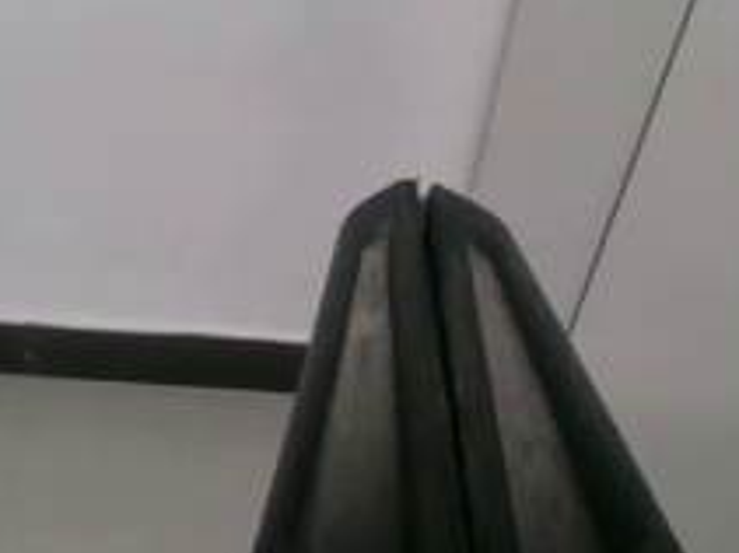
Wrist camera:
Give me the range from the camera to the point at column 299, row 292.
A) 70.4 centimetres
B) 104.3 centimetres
B
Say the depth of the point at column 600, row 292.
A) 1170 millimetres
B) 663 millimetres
B
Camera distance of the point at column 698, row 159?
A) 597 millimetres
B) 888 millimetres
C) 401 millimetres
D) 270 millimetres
A
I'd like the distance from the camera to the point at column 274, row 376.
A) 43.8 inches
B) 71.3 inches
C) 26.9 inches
A
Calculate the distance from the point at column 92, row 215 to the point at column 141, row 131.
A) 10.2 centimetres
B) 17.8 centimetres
A
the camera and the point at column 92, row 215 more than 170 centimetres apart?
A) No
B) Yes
A
